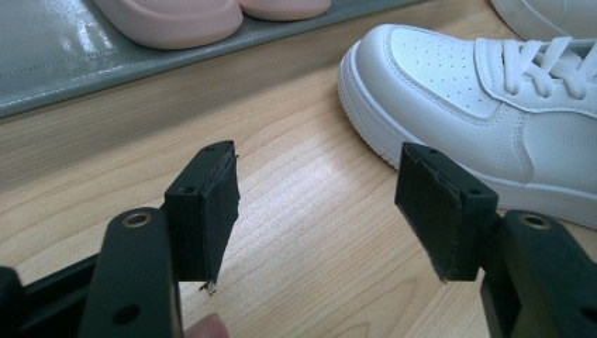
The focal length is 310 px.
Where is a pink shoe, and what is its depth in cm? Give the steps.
Location: (162, 24)
Edge pixels: (114, 24), (240, 24)
Size in pixels = 240 − 114 = 126 px
Physical size ≈ 8.1 cm
Depth = focal length × physical size / size in pixels = 310 × 8.1 / 126 = 19.9 cm
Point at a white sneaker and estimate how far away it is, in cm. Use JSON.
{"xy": [490, 100], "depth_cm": 17.8}
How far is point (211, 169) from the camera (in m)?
0.087
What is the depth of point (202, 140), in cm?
18.6
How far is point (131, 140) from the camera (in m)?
0.175
